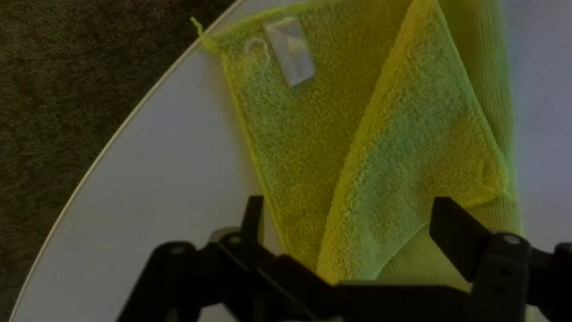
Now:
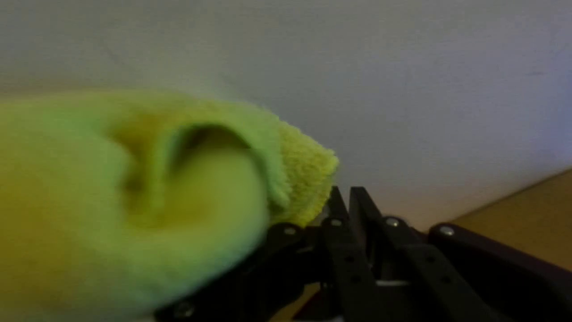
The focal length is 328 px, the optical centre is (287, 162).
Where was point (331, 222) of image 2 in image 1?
on the gripper
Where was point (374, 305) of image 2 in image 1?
on the gripper
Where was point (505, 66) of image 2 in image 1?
out of view
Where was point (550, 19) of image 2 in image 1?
out of view
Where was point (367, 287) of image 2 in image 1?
on the gripper
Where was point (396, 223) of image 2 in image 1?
on the gripper
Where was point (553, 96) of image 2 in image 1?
out of view
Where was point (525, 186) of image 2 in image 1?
out of view
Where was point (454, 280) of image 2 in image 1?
on the gripper
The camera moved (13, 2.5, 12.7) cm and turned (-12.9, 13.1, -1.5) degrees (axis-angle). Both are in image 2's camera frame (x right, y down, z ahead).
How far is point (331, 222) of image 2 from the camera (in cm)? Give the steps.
In image 1: it moves with the camera, so can't triangulate
Estimated depth ≈ 12.8 cm
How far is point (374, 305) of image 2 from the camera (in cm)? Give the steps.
In image 1: it moves with the camera, so can't triangulate
Estimated depth ≈ 7.6 cm
